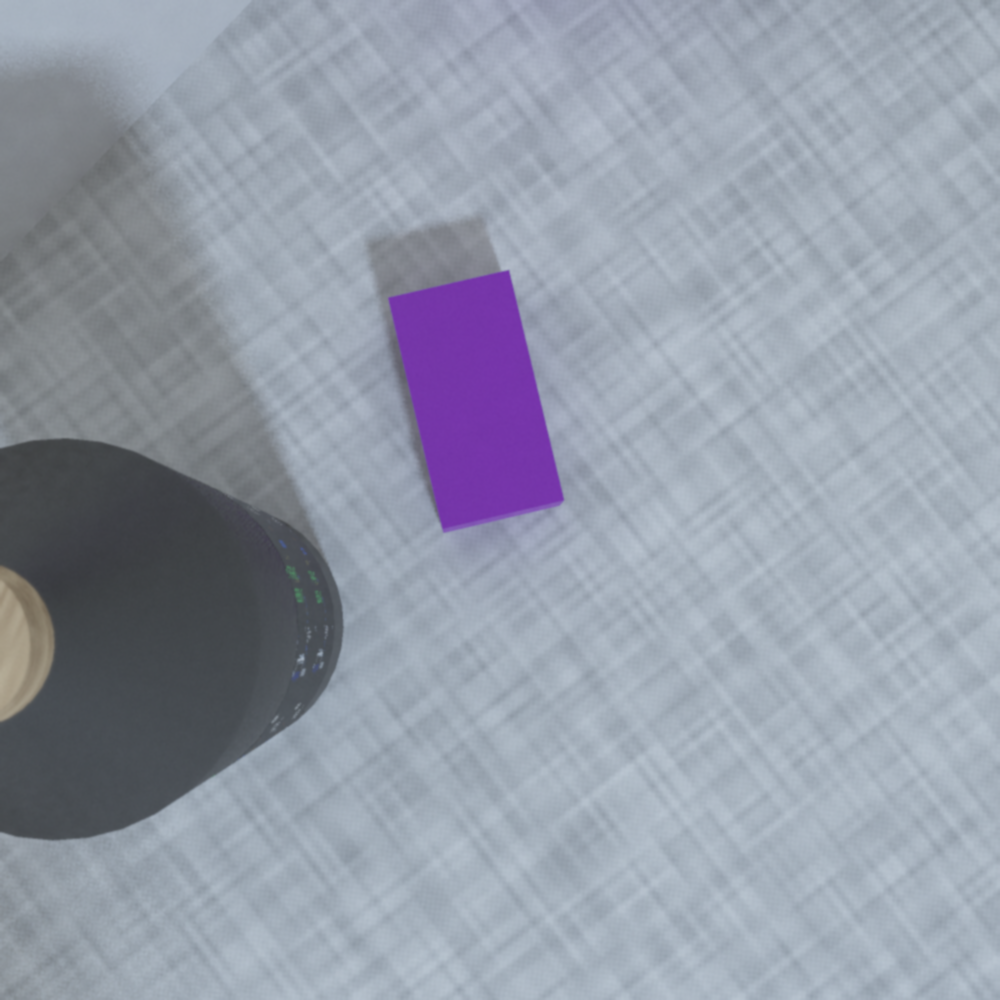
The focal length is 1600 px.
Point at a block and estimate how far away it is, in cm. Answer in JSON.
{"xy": [476, 401], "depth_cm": 55.9}
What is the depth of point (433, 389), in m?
0.559
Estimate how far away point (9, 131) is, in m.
0.517
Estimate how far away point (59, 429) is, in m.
0.586
